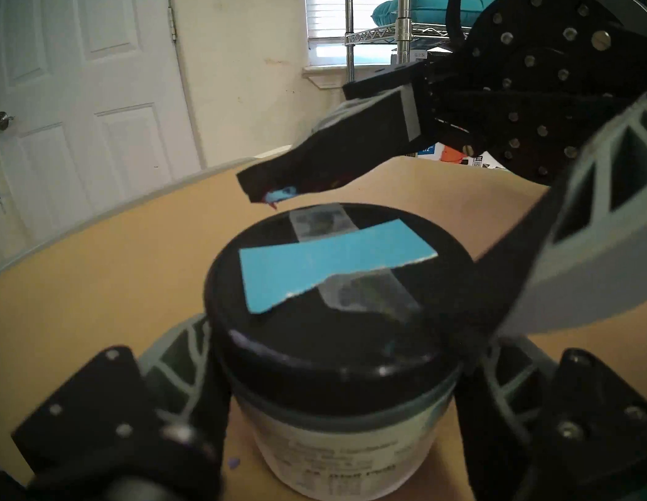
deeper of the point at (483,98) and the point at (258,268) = The point at (483,98).
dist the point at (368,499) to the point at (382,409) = 62 mm.
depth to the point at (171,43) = 853 mm.
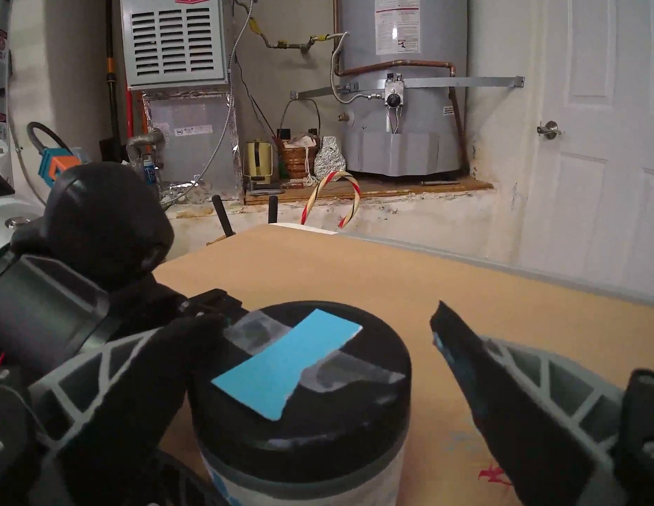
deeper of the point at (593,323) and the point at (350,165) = The point at (350,165).
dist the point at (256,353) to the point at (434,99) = 1567 mm.
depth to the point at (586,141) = 1055 mm.
